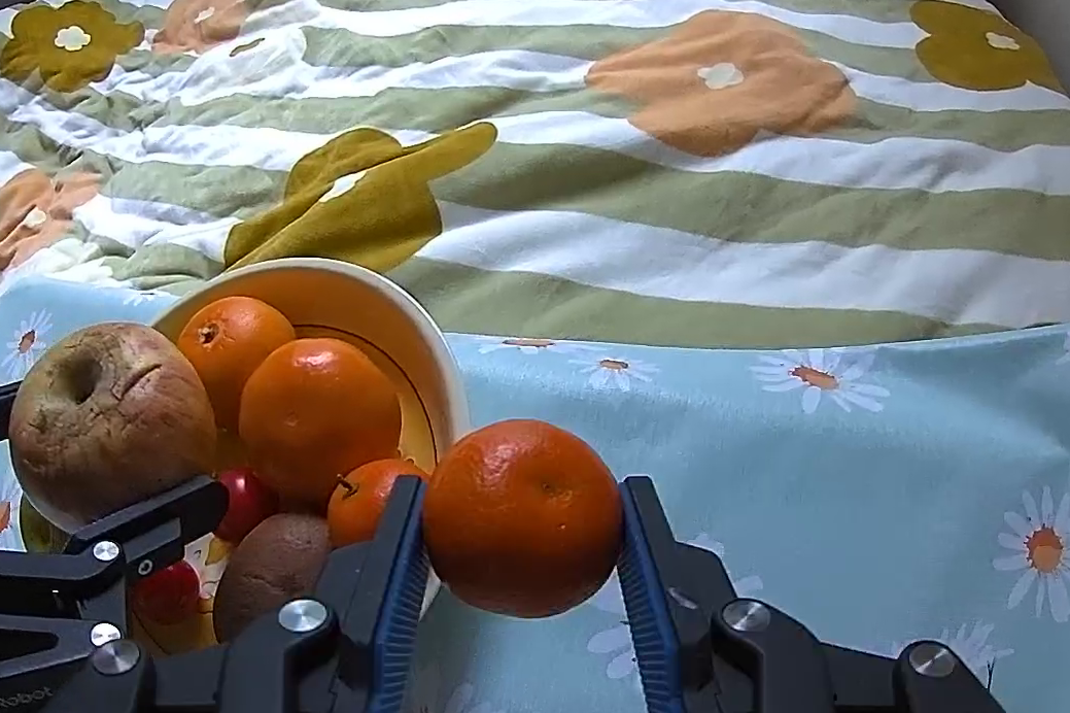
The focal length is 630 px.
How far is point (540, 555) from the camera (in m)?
0.099
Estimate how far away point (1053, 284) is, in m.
0.381
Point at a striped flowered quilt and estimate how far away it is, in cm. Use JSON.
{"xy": [661, 124], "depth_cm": 56.9}
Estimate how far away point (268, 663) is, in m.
0.065
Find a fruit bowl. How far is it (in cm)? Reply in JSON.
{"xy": [323, 296], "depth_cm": 26.8}
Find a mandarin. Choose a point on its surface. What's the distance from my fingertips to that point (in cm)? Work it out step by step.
Where the fingertips would meet: at (523, 511), depth ≈ 12.9 cm
Mandarin: at (524, 523), depth ≈ 10.0 cm
Ahead = object depth - fingertip depth = 10.0 - 12.9 = -2.9 cm
Right of the fingertips ≈ 0.0 cm
Down from the fingertips ≈ -0.6 cm
Distance = sqrt(ahead^2 + right^2 + down^2) = sqrt((-2.9)^2 + 0.0^2 + (-0.6)^2) = 3.0 cm
